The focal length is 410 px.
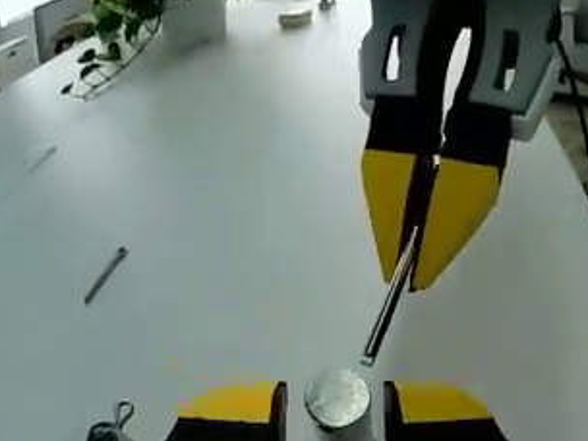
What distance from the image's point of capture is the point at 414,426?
3.26 inches

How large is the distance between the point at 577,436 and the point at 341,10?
0.925m

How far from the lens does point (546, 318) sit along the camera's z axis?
18.8cm

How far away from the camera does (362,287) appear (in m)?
0.229

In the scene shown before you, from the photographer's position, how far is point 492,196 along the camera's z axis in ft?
0.408

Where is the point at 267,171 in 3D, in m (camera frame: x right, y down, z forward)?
(-0.022, -0.041, 0.339)

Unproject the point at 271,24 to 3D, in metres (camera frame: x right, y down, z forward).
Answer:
(-0.054, -0.420, 0.807)

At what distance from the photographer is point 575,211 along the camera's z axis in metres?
0.246

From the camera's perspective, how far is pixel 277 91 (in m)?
0.476

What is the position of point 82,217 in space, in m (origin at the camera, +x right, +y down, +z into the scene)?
(-0.186, -0.001, 0.325)

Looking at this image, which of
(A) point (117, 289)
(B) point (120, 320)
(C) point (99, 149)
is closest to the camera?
(B) point (120, 320)

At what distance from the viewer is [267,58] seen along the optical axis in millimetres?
600

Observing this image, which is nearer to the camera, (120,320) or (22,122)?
(120,320)

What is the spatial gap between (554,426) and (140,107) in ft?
1.810

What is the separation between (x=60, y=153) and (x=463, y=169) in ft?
1.541

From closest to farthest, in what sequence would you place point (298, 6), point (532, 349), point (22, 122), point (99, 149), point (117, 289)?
point (532, 349), point (117, 289), point (99, 149), point (22, 122), point (298, 6)

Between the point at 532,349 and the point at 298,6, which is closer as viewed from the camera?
the point at 532,349

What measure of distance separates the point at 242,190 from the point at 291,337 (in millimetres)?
146

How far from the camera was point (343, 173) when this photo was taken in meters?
0.322

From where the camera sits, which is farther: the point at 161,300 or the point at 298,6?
the point at 298,6

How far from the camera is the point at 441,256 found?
0.131 m

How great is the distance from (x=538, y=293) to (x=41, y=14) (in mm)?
2210

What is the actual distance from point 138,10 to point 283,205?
0.547m
